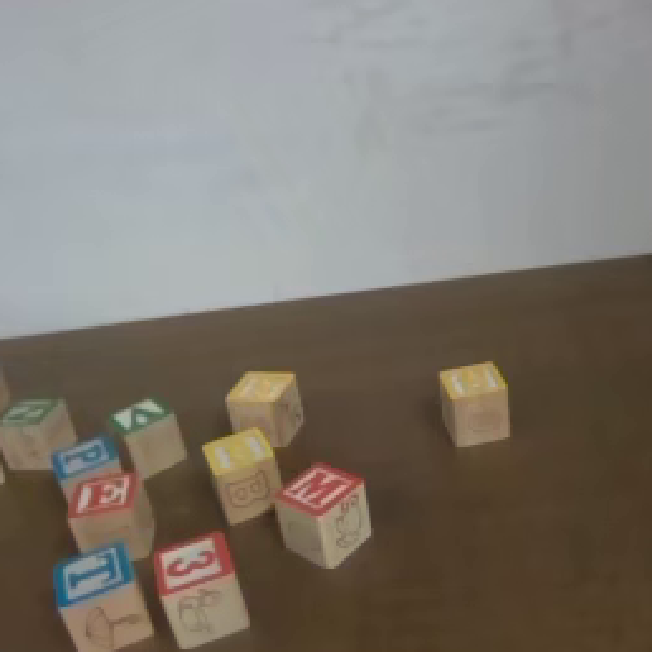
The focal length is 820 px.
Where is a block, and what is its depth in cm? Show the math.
Pixel: (198, 587)
Opposite edges: (185, 543), (214, 640)
Span in the image = √((214 − 185)² + (640 − 543)²) = 101 px
Physical span ≈ 4.1 cm
Depth = focal length × physical span / span in the image = 820 × 4.1 / 101 = 33.3 cm
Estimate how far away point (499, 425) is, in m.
0.429
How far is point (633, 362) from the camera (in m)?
0.483
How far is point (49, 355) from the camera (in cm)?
60.1
